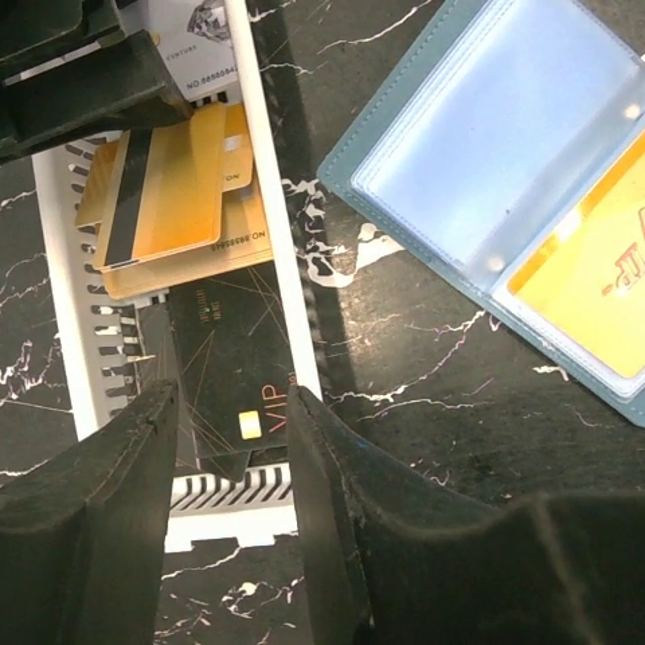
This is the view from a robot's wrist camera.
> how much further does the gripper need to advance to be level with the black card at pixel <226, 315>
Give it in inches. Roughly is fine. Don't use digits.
three inches
